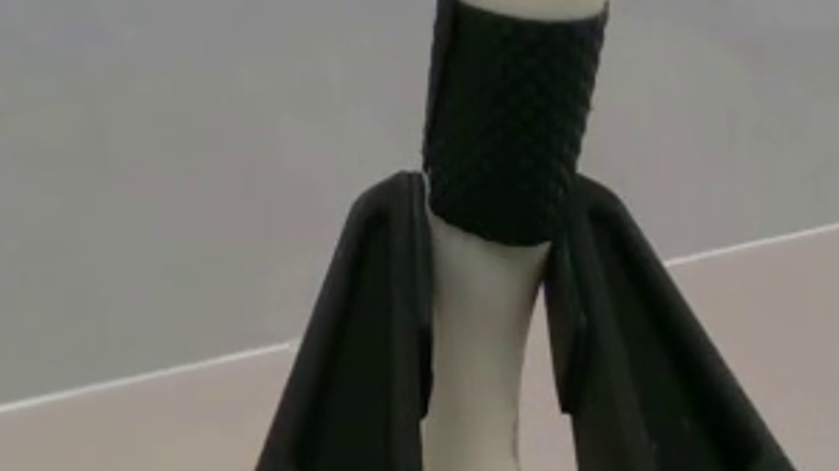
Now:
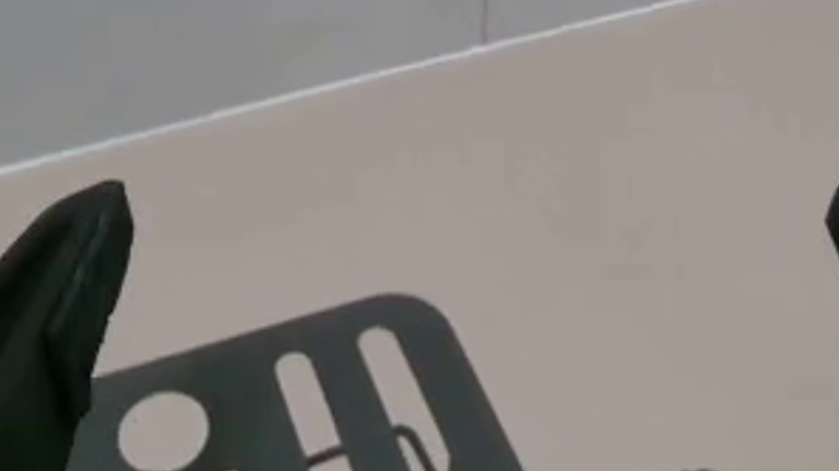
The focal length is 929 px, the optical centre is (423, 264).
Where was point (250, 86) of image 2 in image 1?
[255, 333]
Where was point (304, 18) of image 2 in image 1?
[310, 276]
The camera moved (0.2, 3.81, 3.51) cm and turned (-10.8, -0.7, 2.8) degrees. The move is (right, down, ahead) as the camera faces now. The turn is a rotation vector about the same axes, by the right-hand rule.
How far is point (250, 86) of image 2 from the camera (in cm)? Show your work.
Same point in image 1: (255, 333)
Lens distortion: small
Without the rotation = (255, 333) rotated by (10.8, 0.7, -2.8) degrees = (266, 165)
Shift in y = 165 - 86 = 79 px
Pixels from centre = 165 - 264 = -99 px
Depth = (focal length * move down - pixels from centre * move ahead) / shift = (929 * 3.81 - (-99) * 3.51) / 79 = (3539.49 - (-347.49)) / 79 = 3886.98 / 79 = 49.2 cm
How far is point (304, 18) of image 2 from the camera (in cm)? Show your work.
Same point in image 1: (310, 276)
Lens distortion: small
Without the rotation = (310, 276) rotated by (10.8, 0.7, -2.8) degrees = (316, 105)
Shift in y = 105 - 18 = 87 px
Pixels from centre = 105 - 264 = -159 px
Depth = (focal length * move down - pixels from centre * move ahead) / shift = (929 * 3.81 - (-159) * 3.51) / 87 = (3539.49 - (-558.09)) / 87 = 4097.58 / 87 = 47.1 cm
